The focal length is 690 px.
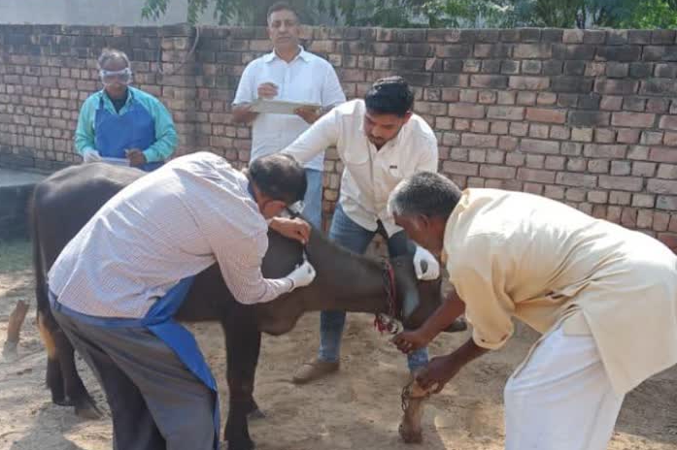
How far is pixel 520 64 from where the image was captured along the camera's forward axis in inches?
204

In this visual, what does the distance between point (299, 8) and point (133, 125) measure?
15.0ft

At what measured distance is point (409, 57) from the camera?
5.60 metres

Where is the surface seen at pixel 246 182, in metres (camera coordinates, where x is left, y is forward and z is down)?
(0.36, 2.67, -0.16)

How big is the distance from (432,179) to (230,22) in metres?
8.32

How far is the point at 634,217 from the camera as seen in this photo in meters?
4.98

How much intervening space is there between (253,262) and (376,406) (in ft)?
5.71

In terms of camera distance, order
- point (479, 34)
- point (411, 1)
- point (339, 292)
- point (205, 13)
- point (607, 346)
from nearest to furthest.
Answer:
1. point (607, 346)
2. point (339, 292)
3. point (479, 34)
4. point (411, 1)
5. point (205, 13)

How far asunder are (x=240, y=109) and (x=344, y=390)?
6.72 feet

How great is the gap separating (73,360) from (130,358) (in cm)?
142

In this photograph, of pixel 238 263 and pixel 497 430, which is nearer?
pixel 238 263

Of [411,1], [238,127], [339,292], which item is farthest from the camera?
[411,1]

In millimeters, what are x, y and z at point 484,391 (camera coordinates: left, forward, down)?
(-887, 4203, 1014)

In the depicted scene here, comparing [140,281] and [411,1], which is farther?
[411,1]

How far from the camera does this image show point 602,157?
197 inches

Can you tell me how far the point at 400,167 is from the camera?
3.71 m

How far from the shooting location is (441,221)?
248cm

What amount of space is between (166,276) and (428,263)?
1408 mm

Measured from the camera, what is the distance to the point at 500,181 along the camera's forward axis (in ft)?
17.8

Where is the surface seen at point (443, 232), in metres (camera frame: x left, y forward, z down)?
(-0.38, 2.50, 0.03)

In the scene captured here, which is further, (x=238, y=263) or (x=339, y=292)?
(x=339, y=292)

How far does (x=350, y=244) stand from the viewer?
409cm

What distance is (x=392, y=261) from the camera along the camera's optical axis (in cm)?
354
